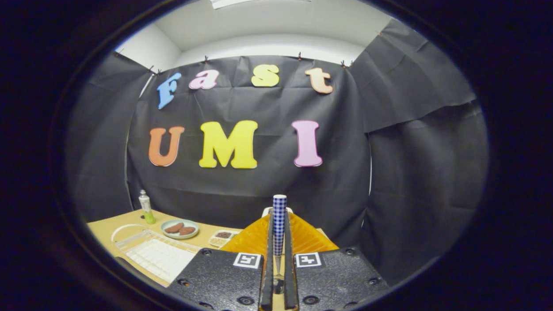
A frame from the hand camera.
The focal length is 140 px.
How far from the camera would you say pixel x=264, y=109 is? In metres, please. 0.836
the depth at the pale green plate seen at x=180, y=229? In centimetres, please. 49.3
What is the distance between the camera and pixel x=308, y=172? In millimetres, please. 794
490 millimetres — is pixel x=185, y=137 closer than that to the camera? No
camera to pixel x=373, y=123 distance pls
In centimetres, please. 73.8
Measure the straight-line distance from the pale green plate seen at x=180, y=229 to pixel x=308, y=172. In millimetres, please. 805
